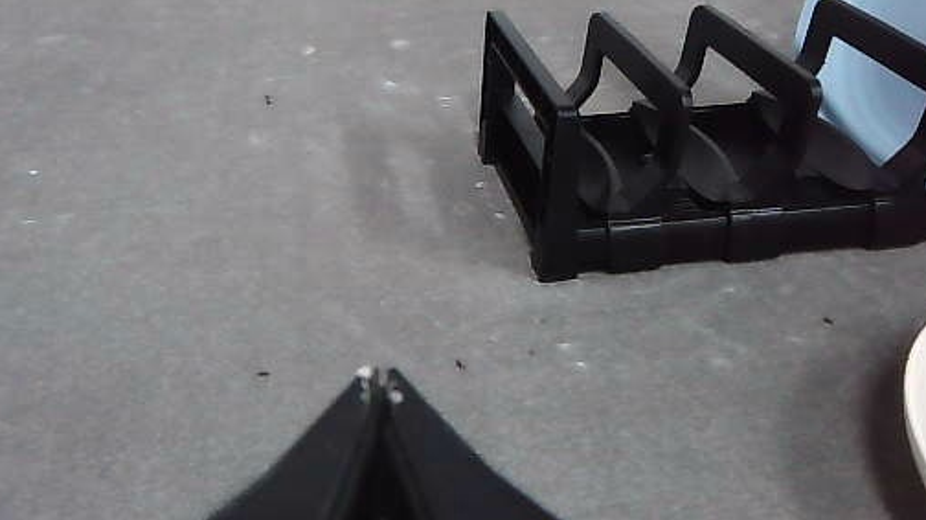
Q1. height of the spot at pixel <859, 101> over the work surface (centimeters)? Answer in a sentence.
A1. It's 2.5 centimeters up.

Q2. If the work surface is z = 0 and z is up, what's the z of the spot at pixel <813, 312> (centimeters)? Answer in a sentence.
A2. Its height is 0.0 centimeters.

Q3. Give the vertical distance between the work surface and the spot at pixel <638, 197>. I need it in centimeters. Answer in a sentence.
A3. Its height is 2.4 centimeters.

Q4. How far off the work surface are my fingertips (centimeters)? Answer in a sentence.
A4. The drop is 11.6 centimeters.

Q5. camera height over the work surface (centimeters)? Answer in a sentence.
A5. The camera is at 21.1 centimeters.

